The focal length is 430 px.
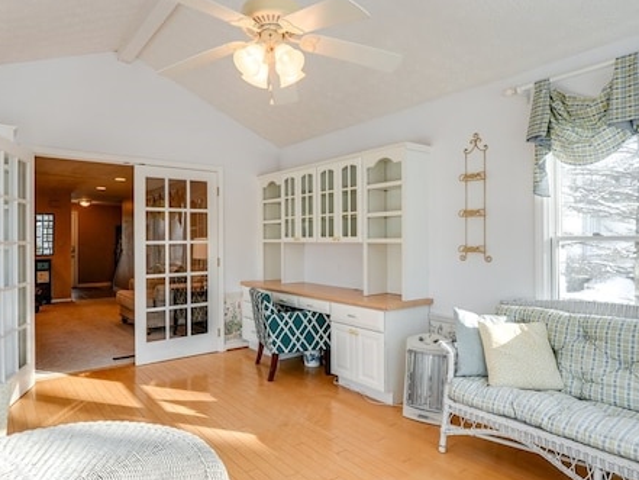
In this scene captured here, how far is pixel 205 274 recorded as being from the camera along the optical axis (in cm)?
480

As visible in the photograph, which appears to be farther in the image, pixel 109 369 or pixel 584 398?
pixel 109 369

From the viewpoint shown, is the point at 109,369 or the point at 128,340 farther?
the point at 128,340

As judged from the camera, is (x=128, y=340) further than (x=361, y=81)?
Yes

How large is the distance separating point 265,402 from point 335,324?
3.00 ft

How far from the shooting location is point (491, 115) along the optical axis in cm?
335

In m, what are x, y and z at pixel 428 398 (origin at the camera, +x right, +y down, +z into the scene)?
(0.76, 1.12, 3.06)

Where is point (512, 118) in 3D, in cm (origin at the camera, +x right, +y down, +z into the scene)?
(140, -89, 323)

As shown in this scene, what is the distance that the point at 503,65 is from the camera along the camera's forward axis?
10.3 feet

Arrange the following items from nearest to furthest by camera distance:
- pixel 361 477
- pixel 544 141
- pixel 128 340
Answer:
pixel 361 477 < pixel 544 141 < pixel 128 340

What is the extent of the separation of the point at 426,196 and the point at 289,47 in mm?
2289

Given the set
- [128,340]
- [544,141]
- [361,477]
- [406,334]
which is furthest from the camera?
[128,340]

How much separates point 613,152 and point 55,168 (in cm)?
613

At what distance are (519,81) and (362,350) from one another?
2.34 meters

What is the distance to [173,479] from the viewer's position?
1.21 m

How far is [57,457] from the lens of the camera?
1297 millimetres

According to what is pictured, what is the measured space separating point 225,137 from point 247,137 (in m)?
0.29

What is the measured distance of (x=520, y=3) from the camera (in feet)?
8.44

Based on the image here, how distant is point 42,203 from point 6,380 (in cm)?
695

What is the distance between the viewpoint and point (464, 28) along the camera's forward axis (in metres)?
2.87

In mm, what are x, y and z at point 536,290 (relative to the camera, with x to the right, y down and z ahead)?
(1502, 354, 3075)

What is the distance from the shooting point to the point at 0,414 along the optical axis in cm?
148

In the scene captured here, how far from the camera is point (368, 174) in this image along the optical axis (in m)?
3.86
